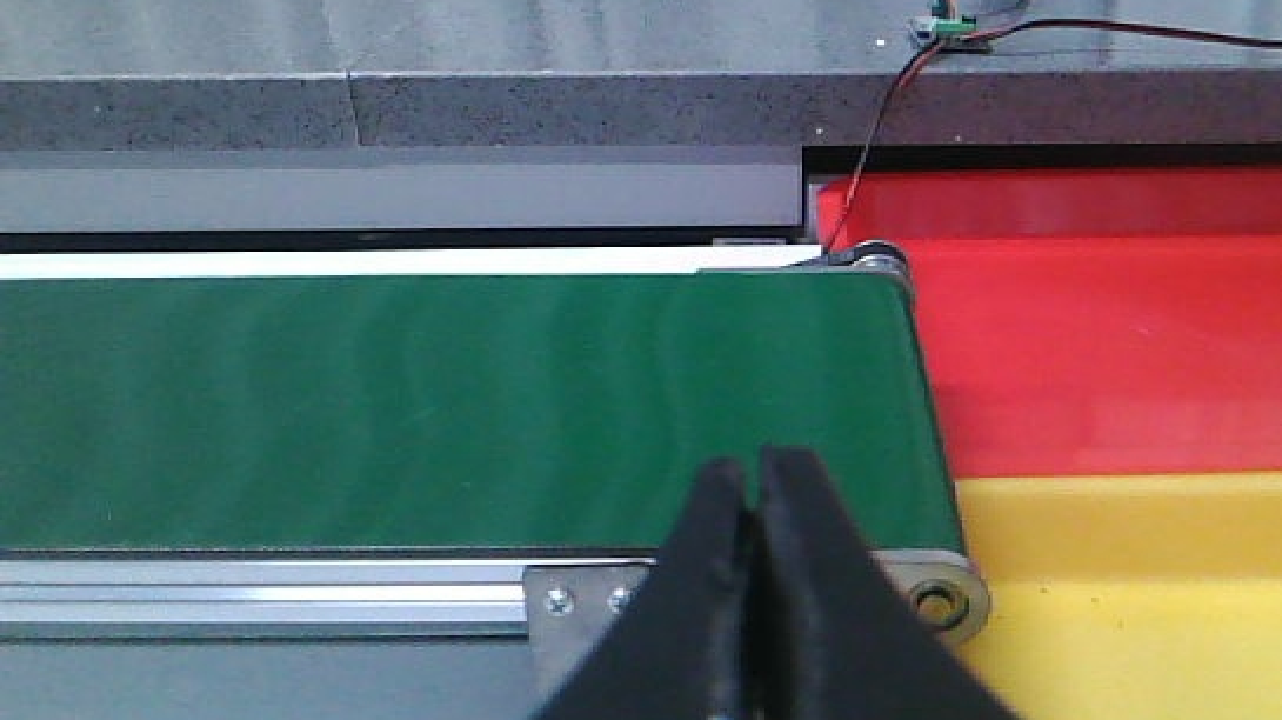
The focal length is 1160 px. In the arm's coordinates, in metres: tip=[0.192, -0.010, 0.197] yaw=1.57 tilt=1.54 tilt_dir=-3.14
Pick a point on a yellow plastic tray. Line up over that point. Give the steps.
Yellow plastic tray: at (1252, 645)
Spot straight below the gripper: below the picture
Error right in the picture: about 0.139 m
Error up in the picture: about 0.178 m
Picture right, in the arm's axes = (cos(yaw), sin(yaw)) = (cos(1.57), sin(1.57)) = (0.001, 1.000)
Picture up, in the arm's axes = (-sin(yaw), cos(yaw)) = (-1.000, 0.001)
Move = error right * picture right + error up * picture up = 0.139 * (0.001, 1.000) + 0.178 * (-1.000, 0.001) = (-0.178, 0.139) m
Target = tip + move = (0.192, -0.010) + (-0.178, 0.139) = (0.014, 0.129) m
Length of the move = sqrt((-0.178)^2 + 0.139^2) = 0.226 m
Lined up before moving (within 0.02 m)? 0.226 >= 0.02, so no
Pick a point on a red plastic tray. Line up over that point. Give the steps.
Red plastic tray: at (1125, 321)
Spot straight below the gripper: below the picture
Error right in the picture: about 0.158 m
Error up in the picture: about 0.373 m
Picture right, in the arm's axes = (cos(yaw), sin(yaw)) = (cos(1.57), sin(1.57)) = (0.001, 1.000)
Picture up, in the arm's axes = (-sin(yaw), cos(yaw)) = (-1.000, 0.001)
Move = error right * picture right + error up * picture up = 0.158 * (0.001, 1.000) + 0.373 * (-1.000, 0.001) = (-0.373, 0.158) m
Target = tip + move = (0.192, -0.010) + (-0.373, 0.158) = (-0.181, 0.148) m
Length of the move = sqrt((-0.373)^2 + 0.158^2) = 0.405 m
Lined up before moving (within 0.02 m)? 0.405 >= 0.02, so no
